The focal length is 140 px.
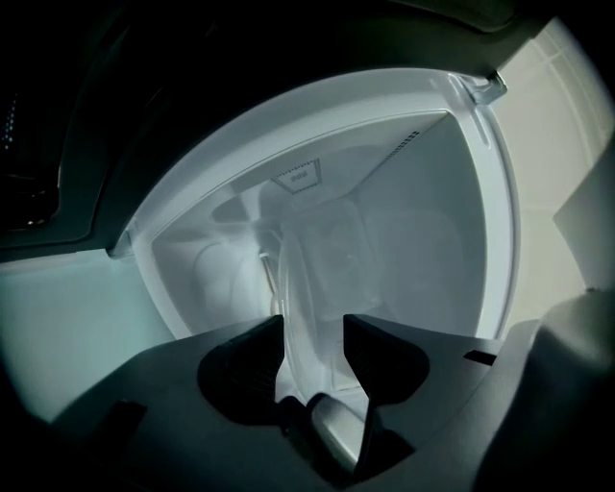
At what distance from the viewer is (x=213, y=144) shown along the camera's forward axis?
4.3 centimetres

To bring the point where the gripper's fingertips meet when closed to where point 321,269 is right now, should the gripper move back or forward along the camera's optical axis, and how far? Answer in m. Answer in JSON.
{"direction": "forward", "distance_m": 0.217}

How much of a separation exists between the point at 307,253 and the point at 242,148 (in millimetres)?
282

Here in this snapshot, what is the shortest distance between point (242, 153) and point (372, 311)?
380 millimetres

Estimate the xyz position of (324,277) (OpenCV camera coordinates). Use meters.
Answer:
(0.031, 0.074, 0.330)

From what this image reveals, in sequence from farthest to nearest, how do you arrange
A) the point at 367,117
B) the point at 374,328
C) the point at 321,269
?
the point at 321,269 → the point at 374,328 → the point at 367,117

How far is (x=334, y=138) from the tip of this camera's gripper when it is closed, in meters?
0.113

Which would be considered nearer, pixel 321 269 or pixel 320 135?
pixel 320 135

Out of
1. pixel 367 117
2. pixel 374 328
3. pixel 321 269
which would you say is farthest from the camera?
pixel 321 269

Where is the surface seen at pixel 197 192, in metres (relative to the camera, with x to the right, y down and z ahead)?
(-0.051, -0.024, 0.054)

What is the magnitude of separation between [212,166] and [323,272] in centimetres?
30.3

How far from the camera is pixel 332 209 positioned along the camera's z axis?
29.6cm

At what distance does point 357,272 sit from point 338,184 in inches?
8.05

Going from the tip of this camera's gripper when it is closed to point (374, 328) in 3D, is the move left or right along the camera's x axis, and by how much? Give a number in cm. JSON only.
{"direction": "right", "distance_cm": 2.3}

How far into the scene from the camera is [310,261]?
0.325 meters

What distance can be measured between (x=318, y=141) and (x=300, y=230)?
26.6 cm

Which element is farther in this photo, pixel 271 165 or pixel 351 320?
pixel 351 320

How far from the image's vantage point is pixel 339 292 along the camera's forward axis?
33.3 cm

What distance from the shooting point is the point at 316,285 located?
333 mm

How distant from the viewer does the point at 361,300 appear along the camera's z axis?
1.089 ft

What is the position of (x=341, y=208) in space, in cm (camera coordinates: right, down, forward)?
(6.4, -7.8, 29.3)

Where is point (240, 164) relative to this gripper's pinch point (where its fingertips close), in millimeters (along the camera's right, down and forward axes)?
(-35, -85, -61)

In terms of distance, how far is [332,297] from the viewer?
1.101ft

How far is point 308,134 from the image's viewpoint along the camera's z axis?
4.4 centimetres

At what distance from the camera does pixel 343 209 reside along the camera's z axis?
0.964 feet

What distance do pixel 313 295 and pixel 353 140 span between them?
326mm

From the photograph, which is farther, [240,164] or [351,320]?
[351,320]
